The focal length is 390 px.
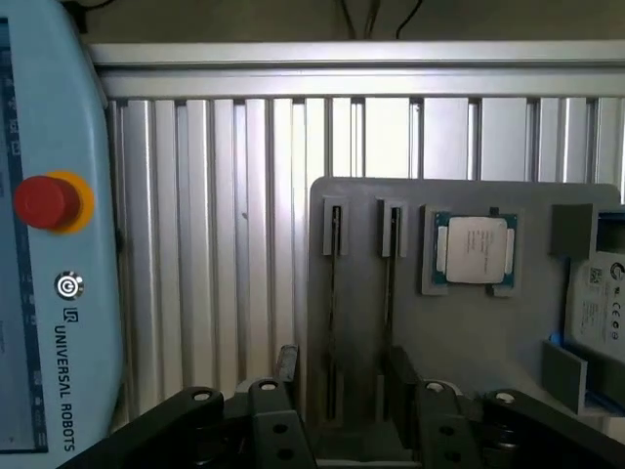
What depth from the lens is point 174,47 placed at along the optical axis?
25.5 cm

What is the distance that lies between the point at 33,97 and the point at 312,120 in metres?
0.164

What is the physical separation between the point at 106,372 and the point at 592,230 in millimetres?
299

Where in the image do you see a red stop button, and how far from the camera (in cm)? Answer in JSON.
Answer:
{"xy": [44, 200], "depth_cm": 20.3}

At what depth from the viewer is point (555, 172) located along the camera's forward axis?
0.854 feet

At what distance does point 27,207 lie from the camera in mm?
203

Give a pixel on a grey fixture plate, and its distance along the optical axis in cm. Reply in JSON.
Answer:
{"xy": [469, 342], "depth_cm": 26.1}

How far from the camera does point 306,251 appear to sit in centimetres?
26.6

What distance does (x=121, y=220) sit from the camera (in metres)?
0.264

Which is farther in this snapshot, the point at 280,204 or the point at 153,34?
the point at 153,34

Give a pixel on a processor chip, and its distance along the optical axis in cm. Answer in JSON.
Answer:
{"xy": [476, 248], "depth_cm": 24.3}

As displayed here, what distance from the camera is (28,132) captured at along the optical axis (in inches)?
8.58

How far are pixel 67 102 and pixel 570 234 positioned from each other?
0.309m

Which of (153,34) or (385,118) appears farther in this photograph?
(153,34)

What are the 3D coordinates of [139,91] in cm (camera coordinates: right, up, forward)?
(-11.7, 10.0, 25.7)

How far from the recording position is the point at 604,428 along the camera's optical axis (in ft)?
0.887

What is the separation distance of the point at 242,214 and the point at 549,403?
0.811 feet

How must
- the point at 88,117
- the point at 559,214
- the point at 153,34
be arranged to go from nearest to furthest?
the point at 88,117, the point at 559,214, the point at 153,34

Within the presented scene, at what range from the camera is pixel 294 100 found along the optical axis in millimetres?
261

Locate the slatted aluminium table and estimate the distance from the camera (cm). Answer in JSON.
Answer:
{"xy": [244, 245], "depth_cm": 26.7}

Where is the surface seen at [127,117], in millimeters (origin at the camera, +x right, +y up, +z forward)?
(-127, 84, 263)
